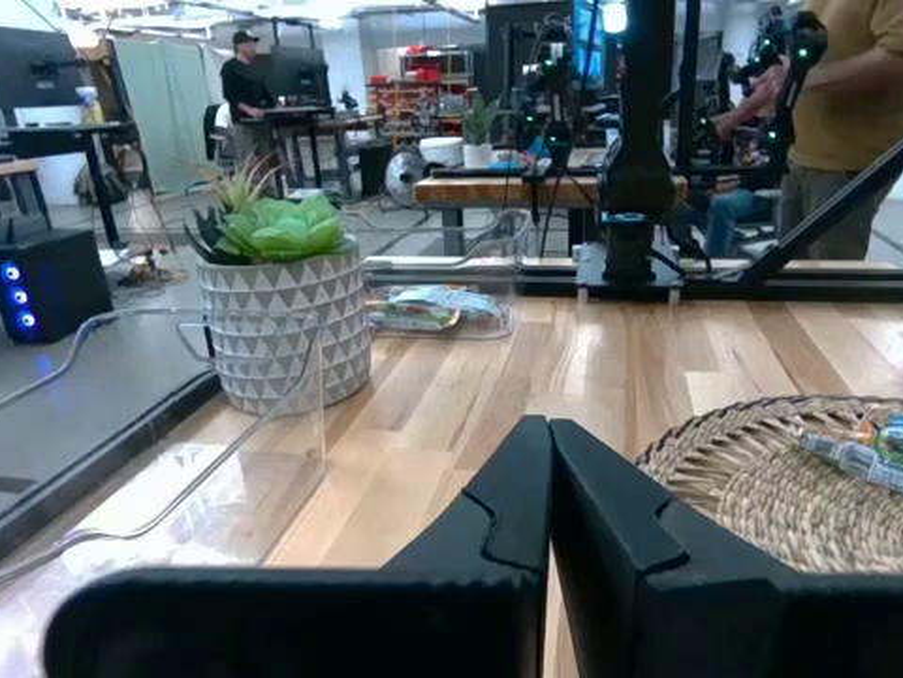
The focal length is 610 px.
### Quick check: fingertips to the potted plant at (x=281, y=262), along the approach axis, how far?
36.6 cm.

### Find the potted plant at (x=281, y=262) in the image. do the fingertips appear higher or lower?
Lower.

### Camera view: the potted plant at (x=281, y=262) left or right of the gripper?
Left.

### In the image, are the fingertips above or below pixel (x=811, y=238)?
Below.

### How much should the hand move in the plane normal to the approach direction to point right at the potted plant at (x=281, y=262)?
18.1 cm left / 4.6 cm down.

